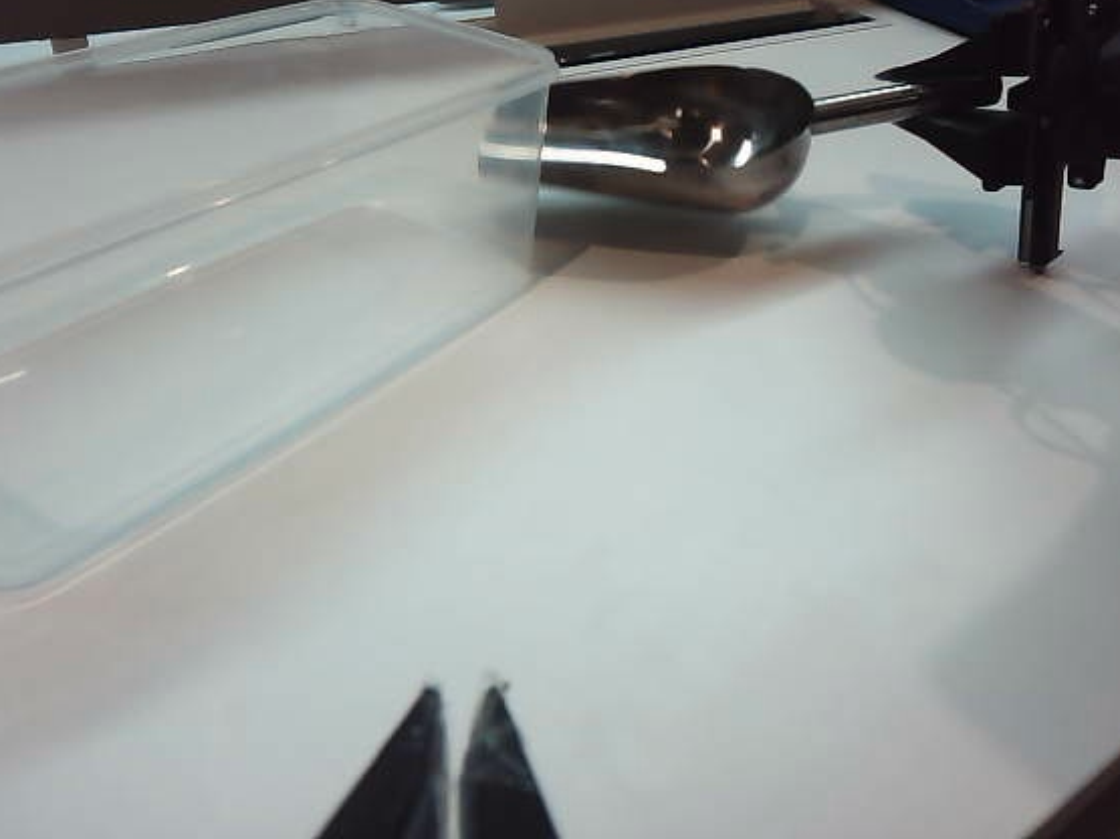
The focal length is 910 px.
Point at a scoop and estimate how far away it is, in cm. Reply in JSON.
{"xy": [713, 138], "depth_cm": 42.2}
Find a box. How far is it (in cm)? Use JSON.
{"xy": [176, 238], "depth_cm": 26.1}
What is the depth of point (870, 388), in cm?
38.7
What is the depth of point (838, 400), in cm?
37.9
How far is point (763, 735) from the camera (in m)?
0.251
